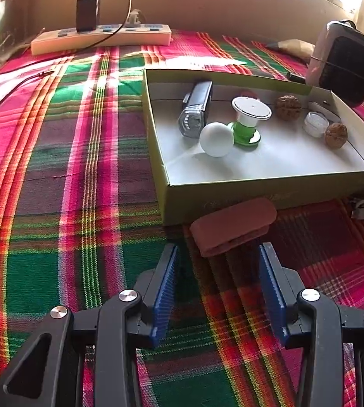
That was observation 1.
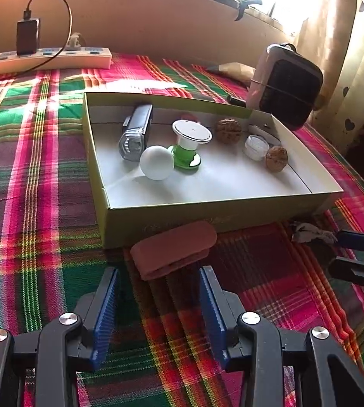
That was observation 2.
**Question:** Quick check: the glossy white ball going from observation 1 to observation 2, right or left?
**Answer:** left

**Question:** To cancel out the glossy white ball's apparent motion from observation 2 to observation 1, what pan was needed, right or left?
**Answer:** right

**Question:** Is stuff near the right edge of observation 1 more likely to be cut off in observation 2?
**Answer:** no

